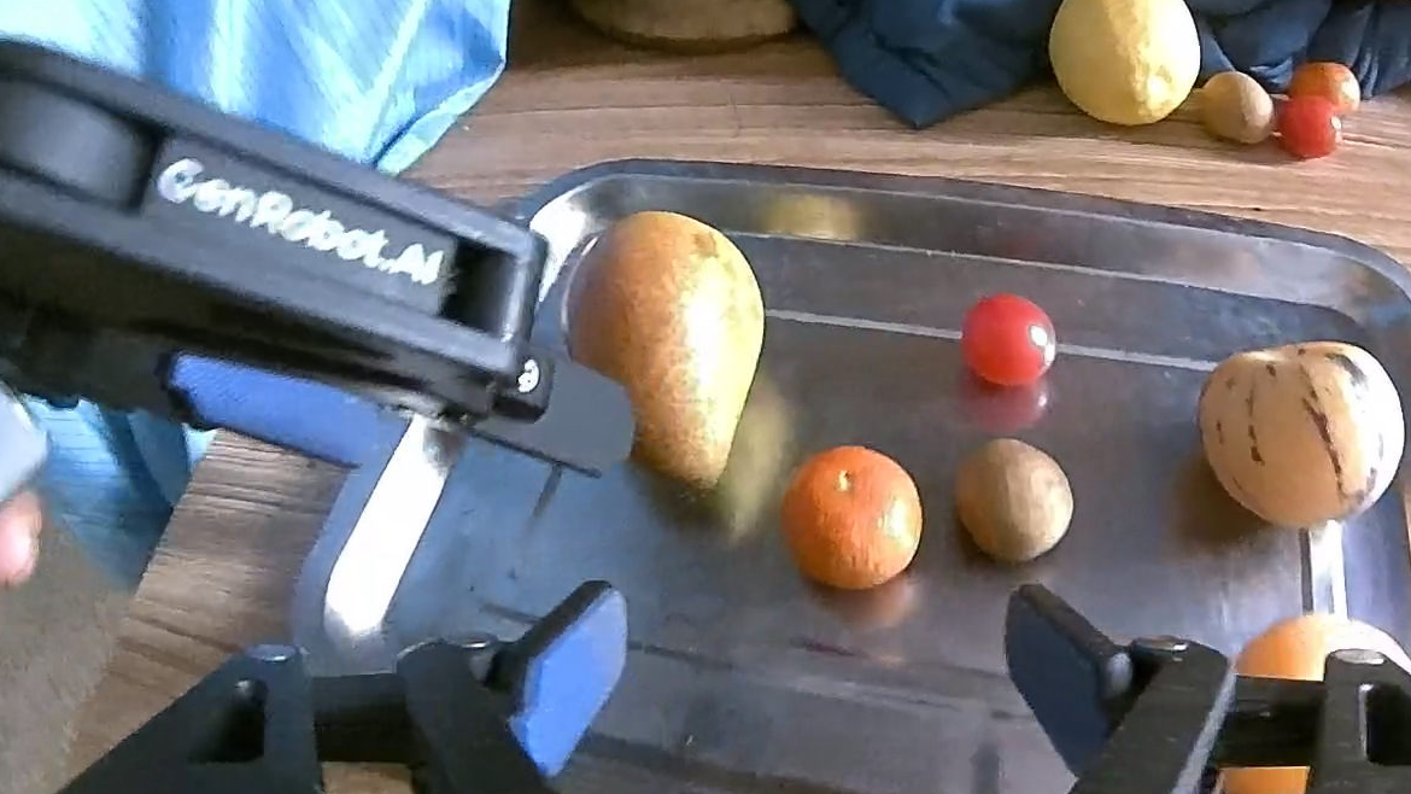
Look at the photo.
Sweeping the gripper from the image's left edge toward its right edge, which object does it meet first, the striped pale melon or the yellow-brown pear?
the yellow-brown pear

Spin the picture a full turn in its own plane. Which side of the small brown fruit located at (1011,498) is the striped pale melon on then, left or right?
right

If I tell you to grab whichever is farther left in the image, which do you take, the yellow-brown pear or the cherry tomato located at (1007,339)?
the yellow-brown pear

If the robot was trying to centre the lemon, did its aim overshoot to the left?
yes

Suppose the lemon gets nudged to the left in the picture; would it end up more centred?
yes

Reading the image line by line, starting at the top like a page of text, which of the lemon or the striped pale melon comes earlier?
the lemon

